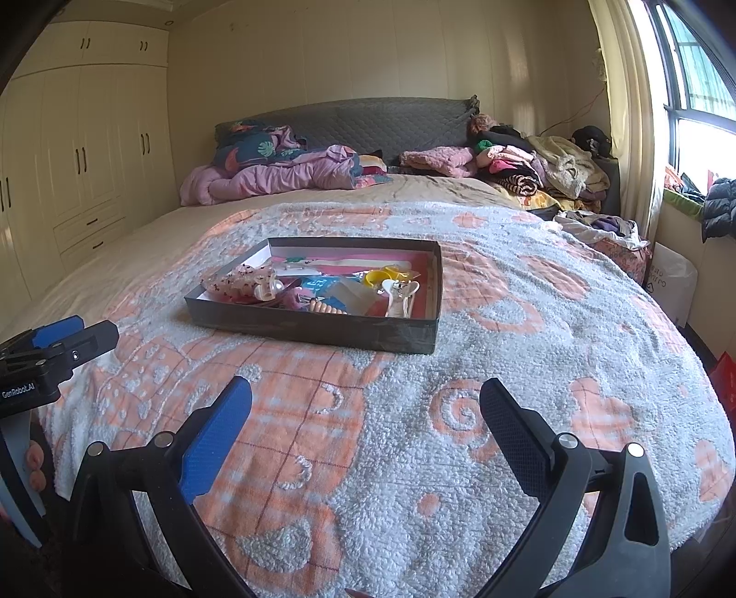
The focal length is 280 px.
Length of the straight line joining pixel (559, 186) and pixel (592, 392)?
[A] 5.3 feet
[B] 11.5 feet

A

how far is it pixel (168, 115) to pixel (414, 71)
[A] 8.1 feet
[B] 4.5 feet
[C] 2.5 feet

A

How far off is pixel (559, 186) from whoever took this picture?
[A] 4.2 feet
[B] 3.0 feet
[C] 2.1 feet

A

Tell me how far into the scene pixel (317, 142) sits, measured from the camera.
[A] 2.8 feet
[B] 13.5 feet
[C] 6.2 feet

C

Is pixel (472, 183) at less than 5 feet from the camera?
[A] Yes
[B] No

A

Pixel (168, 115): how much farther than pixel (592, 392)?
[A] 10.6 feet
[B] 1.6 feet
[C] 3.0 feet
[D] 5.7 feet

D

Please tell me the depth of pixel (324, 92) as seen from the camera.
[A] 18.3 feet
[B] 10.5 feet
[C] 6.0 feet
[D] 3.4 feet

C

What's the camera's distance to pixel (414, 71)?
[A] 11.5 feet
[B] 2.6 feet
[C] 5.5 feet

C

